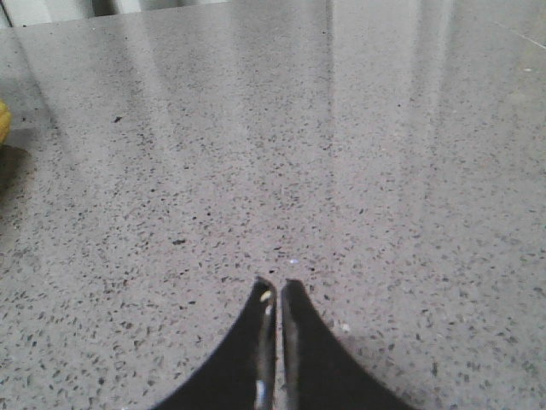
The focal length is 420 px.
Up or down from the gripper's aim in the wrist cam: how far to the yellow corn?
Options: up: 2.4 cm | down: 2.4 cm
up: 2.4 cm
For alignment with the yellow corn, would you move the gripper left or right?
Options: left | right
left
